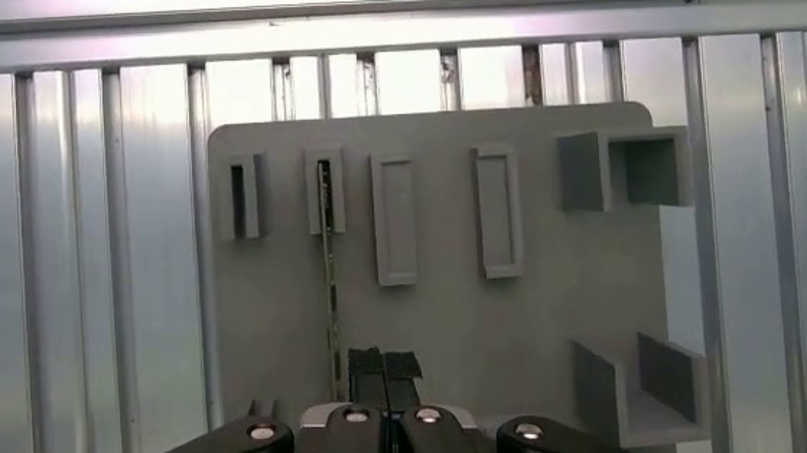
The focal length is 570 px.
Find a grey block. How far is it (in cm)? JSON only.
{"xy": [599, 178], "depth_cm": 22.7}
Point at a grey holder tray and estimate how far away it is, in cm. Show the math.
Pixel: (497, 238)
Edge pixels: (217, 296), (662, 273)
Span in the image = sqrt((662 - 217)**2 + (296 - 273)**2) = 446 px
Physical span ~ 20.7 cm
Depth = focal length * physical span / span in the image = 570 * 20.7 / 446 = 26.5 cm
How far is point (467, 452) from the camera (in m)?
0.101
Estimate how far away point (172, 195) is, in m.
0.265
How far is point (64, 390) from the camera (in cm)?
26.0
